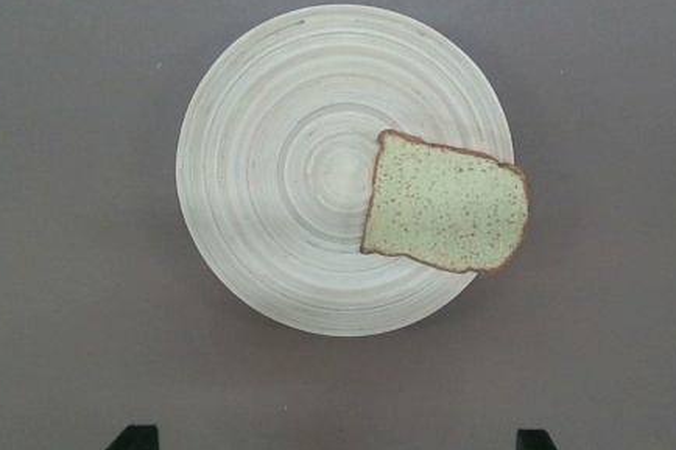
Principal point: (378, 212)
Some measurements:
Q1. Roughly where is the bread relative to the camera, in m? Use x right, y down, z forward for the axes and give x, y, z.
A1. [0.060, -0.008, 0.537]

